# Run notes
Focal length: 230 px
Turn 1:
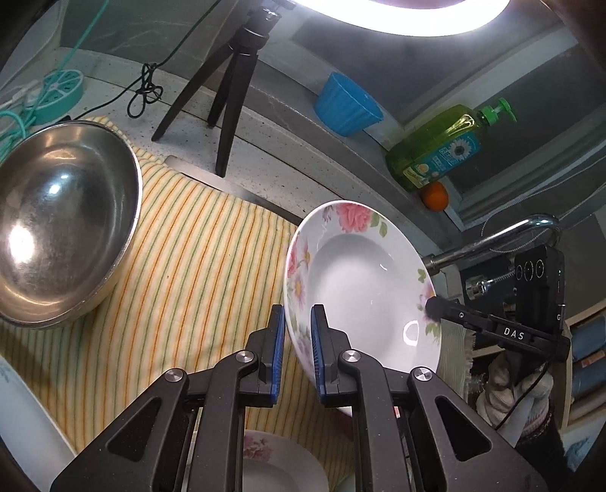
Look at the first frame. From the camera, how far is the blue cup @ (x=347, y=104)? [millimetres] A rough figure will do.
280 millimetres.

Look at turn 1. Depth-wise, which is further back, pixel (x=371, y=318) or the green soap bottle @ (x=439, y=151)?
The green soap bottle @ (x=439, y=151) is the more distant one.

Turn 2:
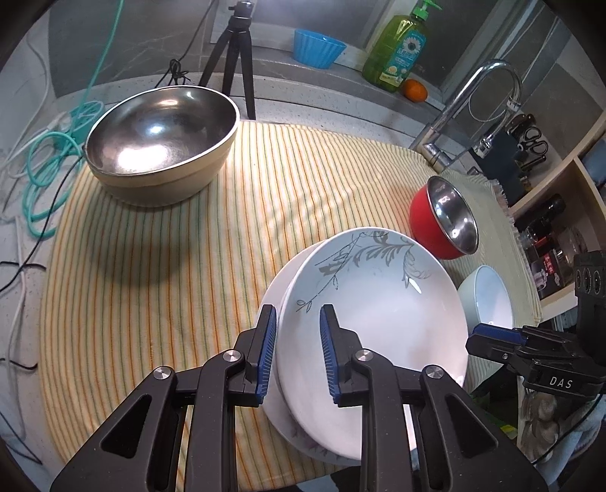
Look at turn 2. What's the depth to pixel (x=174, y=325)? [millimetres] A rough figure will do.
Estimated at 155 millimetres.

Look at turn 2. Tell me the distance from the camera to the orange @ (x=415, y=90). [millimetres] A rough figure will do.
I'd say 435 millimetres.

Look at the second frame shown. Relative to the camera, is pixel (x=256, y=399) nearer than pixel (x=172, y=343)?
yes

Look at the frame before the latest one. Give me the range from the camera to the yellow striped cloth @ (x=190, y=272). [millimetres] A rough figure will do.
I'd say 184 millimetres.

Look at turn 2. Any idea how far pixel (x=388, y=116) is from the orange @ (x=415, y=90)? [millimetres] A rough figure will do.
I'd say 112 millimetres.

